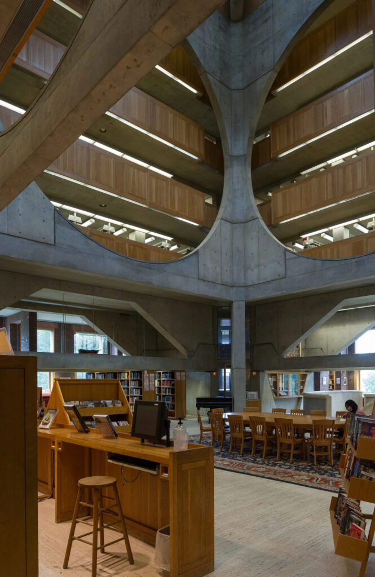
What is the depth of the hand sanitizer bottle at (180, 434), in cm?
389.5
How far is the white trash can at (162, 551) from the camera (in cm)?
377.0
